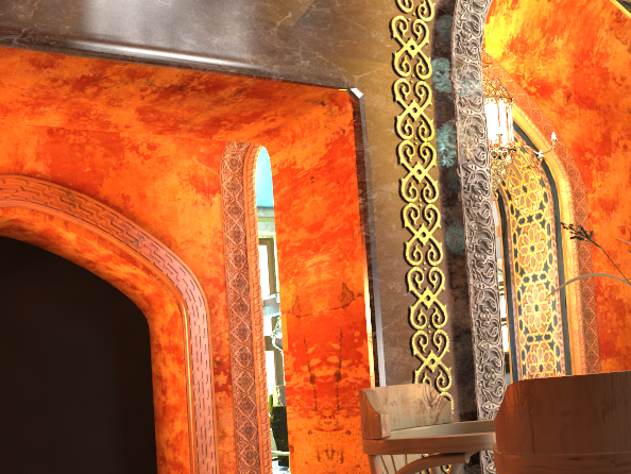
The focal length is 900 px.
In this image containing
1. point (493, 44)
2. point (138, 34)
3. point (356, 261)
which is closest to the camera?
point (138, 34)

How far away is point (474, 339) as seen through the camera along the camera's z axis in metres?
4.83

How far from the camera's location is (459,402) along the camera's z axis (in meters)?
4.84

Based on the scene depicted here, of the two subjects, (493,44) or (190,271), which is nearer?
(190,271)

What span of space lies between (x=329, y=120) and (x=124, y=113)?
1070 mm

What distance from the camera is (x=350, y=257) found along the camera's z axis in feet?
16.1

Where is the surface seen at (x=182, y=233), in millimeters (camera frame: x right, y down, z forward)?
(-1068, -15, 7724)

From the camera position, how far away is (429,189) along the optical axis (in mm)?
4967

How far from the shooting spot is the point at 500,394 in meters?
4.84

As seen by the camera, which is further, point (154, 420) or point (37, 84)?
point (154, 420)

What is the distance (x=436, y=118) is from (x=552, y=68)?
17.4 feet

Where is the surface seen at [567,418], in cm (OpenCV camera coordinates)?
(52, 37, 179)

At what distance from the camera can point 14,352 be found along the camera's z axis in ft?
25.5

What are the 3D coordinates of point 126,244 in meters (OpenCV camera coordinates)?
(-1.45, 0.08, 7.47)

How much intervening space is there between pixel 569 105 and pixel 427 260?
5.74 meters

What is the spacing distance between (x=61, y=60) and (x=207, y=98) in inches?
32.2

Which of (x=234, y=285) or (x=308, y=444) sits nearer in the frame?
(x=308, y=444)

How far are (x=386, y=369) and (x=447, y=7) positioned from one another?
82.6 inches

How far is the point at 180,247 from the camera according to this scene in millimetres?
7694

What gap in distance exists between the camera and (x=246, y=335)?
779 cm

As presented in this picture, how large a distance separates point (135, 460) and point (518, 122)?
5.07 metres

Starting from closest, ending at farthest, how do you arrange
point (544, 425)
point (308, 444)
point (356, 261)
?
point (544, 425), point (356, 261), point (308, 444)

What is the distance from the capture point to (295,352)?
18.0 feet
